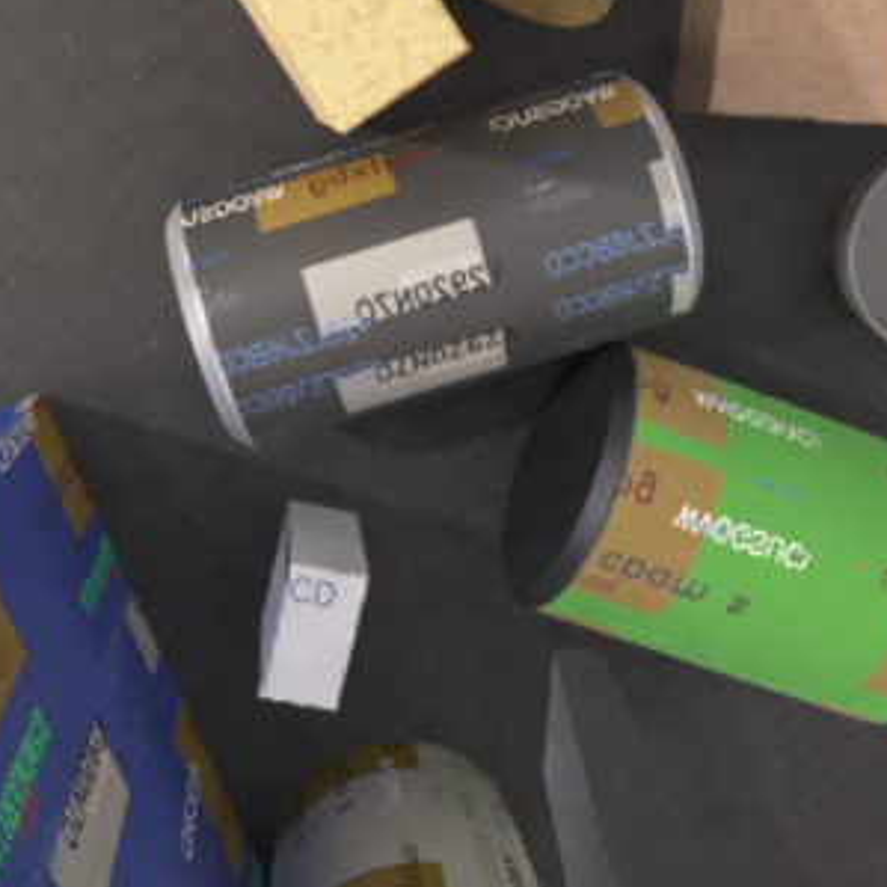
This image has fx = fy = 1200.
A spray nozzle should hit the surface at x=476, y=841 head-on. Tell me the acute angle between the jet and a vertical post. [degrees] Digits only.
89

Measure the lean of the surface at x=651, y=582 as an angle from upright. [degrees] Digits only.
71

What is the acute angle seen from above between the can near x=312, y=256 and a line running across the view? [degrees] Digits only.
16

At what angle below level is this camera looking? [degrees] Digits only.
72

